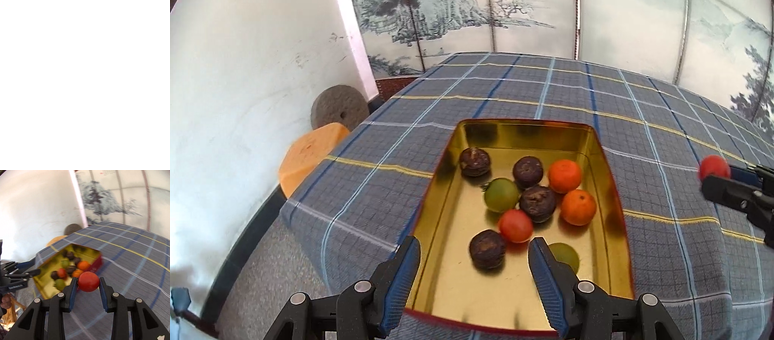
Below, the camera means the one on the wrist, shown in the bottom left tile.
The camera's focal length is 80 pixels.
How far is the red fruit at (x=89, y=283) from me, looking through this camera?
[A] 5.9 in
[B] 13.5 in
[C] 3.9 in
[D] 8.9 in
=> C
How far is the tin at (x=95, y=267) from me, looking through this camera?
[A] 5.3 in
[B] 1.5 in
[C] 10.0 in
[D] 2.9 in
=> C
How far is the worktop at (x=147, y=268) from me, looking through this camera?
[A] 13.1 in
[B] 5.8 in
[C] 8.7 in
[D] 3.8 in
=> C
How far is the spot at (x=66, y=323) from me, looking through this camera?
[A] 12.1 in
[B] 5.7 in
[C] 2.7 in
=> B
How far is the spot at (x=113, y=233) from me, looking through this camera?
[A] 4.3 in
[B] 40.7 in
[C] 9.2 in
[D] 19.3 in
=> D
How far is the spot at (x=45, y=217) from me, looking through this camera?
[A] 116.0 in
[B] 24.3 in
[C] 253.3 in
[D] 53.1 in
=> D
